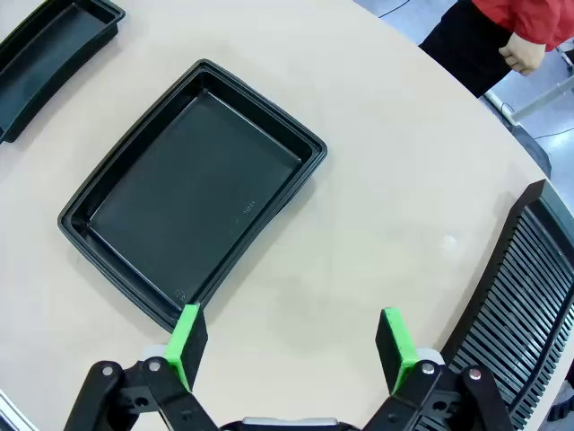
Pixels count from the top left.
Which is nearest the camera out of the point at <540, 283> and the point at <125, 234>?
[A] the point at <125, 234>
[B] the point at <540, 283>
A
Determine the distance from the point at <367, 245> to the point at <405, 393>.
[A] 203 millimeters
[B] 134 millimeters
A
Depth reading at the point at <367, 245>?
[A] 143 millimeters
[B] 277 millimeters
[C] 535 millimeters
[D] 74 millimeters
B
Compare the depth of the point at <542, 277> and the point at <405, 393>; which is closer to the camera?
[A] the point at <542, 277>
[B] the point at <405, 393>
B
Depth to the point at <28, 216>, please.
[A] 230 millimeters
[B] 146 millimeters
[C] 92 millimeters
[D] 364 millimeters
A
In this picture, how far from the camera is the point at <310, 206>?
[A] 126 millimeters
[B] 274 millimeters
B
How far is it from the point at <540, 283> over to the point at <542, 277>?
8 millimeters
